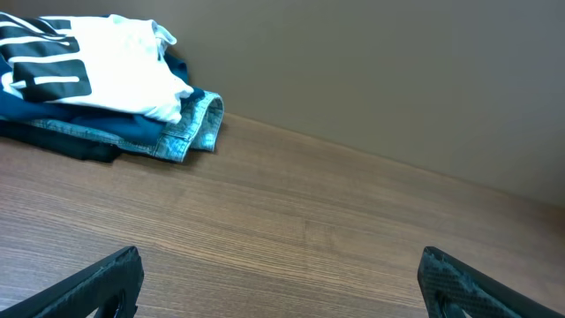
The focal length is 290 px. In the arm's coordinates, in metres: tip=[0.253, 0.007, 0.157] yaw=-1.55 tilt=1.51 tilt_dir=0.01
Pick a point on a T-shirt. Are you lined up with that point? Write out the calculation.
T-shirt: at (85, 61)
Going straight down, the gripper lands: below the picture
Offset right in the picture ≈ -0.241 m
Offset up in the picture ≈ 0.302 m
Picture right, in the arm's axes = (cos(yaw), sin(yaw)) = (cos(-1.55), sin(-1.55)) = (0.021, -1.000)
Picture up, in the arm's axes = (-sin(yaw), cos(yaw)) = (1.000, 0.021)
Move = offset right * picture right + offset up * picture up = -0.241 * (0.021, -1.000) + 0.302 * (1.000, 0.021) = (0.297, 0.247) m
New position = tip + move = (0.253, 0.007) + (0.297, 0.247) = (0.550, 0.254) m
Distance to move = sqrt(0.297^2 + 0.247^2) = 0.386 m
Lined up (within 0.02 m)? 0.386 >= 0.02, so no
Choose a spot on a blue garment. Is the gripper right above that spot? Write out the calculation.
Blue garment: at (138, 128)
Going straight down, the gripper lands: below the picture
Offset right in the picture ≈ -0.156 m
Offset up in the picture ≈ 0.268 m
Picture right, in the arm's axes = (cos(yaw), sin(yaw)) = (cos(-1.55), sin(-1.55)) = (0.021, -1.000)
Picture up, in the arm's axes = (-sin(yaw), cos(yaw)) = (1.000, 0.021)
Move = offset right * picture right + offset up * picture up = -0.156 * (0.021, -1.000) + 0.268 * (1.000, 0.021) = (0.265, 0.162) m
New position = tip + move = (0.253, 0.007) + (0.265, 0.162) = (0.518, 0.169) m
Distance to move = sqrt(0.265^2 + 0.162^2) = 0.311 m
Lined up (within 0.02 m)? 0.311 >= 0.02, so no
